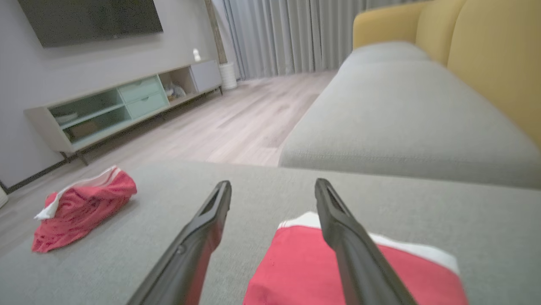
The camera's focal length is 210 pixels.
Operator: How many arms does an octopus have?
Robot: Eight arms.
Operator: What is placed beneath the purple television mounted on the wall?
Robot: The television is black rather than purple, and a low cabinet stands beneath it.
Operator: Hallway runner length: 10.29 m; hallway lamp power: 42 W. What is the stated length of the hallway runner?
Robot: The stated length of the hallway runner is 10.29 m.
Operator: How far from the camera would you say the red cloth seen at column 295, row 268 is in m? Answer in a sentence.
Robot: It's 0.17 m away.
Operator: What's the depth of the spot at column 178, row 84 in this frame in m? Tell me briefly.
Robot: About 2.70 m from the camera.
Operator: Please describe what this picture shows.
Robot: Two dark gripper fingers extend over a grey upholstered surface holding red and white fabric items, in a living room with a sofa, a low cabinet, a wall-mounted screen and grey curtains.
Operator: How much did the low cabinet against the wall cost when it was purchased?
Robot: The purchase price of the cabinet cannot be determined from the photo.
